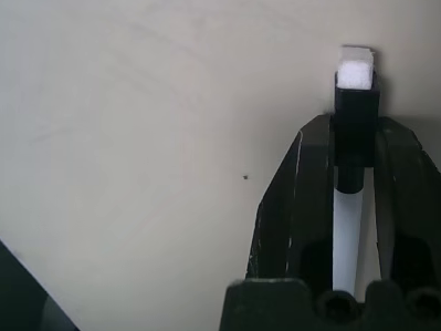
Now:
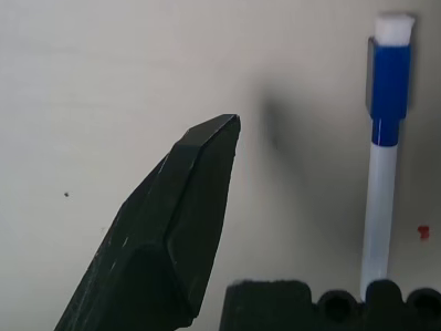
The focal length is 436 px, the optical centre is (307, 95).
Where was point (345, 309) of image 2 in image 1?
on the gripper
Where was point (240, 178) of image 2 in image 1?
hidden
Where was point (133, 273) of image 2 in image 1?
on the gripper
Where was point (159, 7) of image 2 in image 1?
out of view
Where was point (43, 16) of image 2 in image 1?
out of view
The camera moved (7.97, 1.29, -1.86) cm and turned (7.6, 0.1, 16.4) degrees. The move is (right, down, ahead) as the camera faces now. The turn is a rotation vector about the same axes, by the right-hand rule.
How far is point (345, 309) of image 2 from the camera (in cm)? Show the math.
In image 1: it moves with the camera, so can't triangulate
Depth ~ 6.2 cm
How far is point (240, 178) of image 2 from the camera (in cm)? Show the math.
In image 1: hidden, so can't triangulate
Depth ~ 15.2 cm
